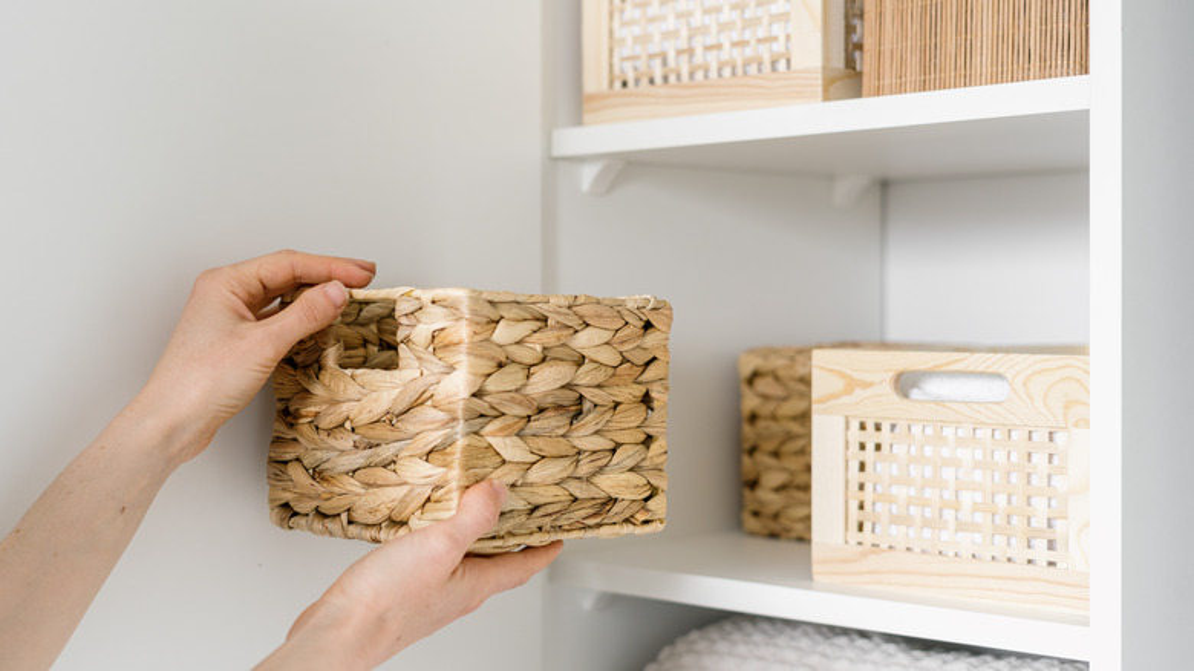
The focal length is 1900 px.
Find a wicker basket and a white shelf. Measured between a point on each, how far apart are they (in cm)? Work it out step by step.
Wicker basket: pixel (476, 417), depth ≈ 124.7 cm
White shelf: pixel (799, 596), depth ≈ 145.3 cm
Gap in the image plane ≈ 27.5 cm
Depth gap = 145.3 - 124.7 = 20.6 cm
Straight-line distance = √(gap in the image plane² + depth gap²) = √(27.5² + 20.6²) = 34.4 cm
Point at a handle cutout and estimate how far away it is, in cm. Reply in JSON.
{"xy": [952, 386], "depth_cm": 144.8}
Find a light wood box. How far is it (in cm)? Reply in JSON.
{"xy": [954, 478], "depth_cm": 142.7}
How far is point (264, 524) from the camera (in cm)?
137.8
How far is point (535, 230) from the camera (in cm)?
156.4
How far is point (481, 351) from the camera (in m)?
1.24
